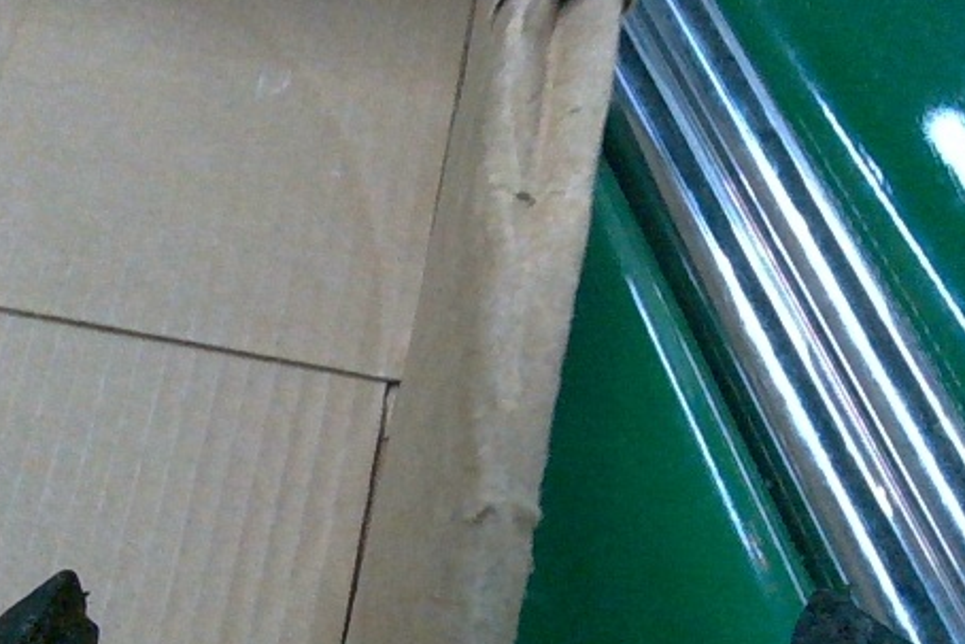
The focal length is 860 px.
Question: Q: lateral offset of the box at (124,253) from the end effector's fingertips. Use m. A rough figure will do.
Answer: Estimate: 0.08 metres left.

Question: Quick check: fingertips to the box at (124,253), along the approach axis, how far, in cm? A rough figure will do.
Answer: Looks like 17 centimetres.

